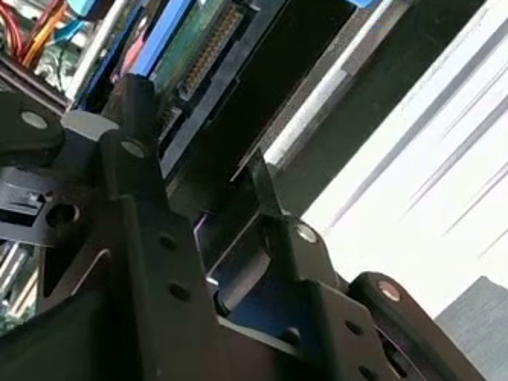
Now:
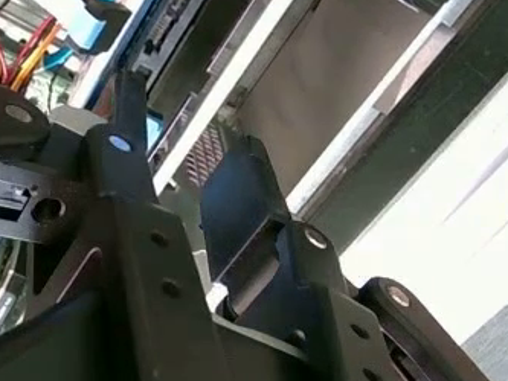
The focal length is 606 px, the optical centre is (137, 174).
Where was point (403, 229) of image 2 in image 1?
[389, 197]
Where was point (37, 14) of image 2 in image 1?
out of view
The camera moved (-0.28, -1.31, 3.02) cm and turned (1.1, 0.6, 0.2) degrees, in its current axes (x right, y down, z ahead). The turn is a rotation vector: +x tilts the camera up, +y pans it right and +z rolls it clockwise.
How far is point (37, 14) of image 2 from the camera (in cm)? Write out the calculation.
Match in image 1: out of view, so can't triangulate
Depth ~ 34.1 cm
